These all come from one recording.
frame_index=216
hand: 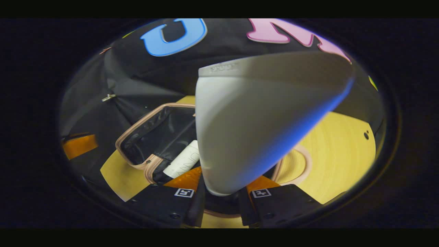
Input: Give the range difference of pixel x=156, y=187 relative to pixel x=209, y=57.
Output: about -21.7 cm
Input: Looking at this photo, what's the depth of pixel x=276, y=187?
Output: about 6.8 cm
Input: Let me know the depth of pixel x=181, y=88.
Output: about 53.7 cm
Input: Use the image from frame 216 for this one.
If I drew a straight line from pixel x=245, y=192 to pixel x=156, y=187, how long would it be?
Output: about 8.1 cm
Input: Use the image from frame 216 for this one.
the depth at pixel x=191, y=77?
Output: about 42.7 cm
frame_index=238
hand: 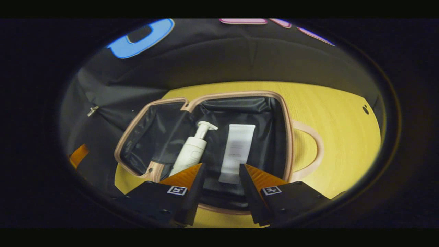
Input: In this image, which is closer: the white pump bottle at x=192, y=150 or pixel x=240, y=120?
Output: the white pump bottle at x=192, y=150
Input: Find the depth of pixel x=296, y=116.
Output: about 21.9 cm
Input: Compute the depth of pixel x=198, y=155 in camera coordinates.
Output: about 20.0 cm
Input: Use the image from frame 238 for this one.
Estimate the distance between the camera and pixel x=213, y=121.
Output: about 26.5 cm
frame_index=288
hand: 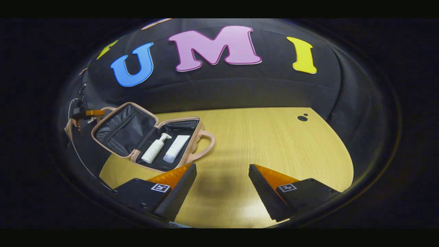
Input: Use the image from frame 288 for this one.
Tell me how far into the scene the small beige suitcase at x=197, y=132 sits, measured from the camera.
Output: about 38.2 cm
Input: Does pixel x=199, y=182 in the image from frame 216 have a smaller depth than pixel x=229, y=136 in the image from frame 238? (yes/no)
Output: yes
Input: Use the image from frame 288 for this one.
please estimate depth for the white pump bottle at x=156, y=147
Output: about 34.4 cm
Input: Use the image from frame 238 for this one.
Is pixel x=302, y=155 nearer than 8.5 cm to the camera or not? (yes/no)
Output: no
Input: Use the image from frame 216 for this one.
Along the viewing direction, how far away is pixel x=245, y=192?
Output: about 7.6 cm
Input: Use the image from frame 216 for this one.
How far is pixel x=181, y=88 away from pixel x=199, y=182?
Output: about 60.0 cm
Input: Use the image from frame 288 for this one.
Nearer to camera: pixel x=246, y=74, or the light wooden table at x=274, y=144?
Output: the light wooden table at x=274, y=144
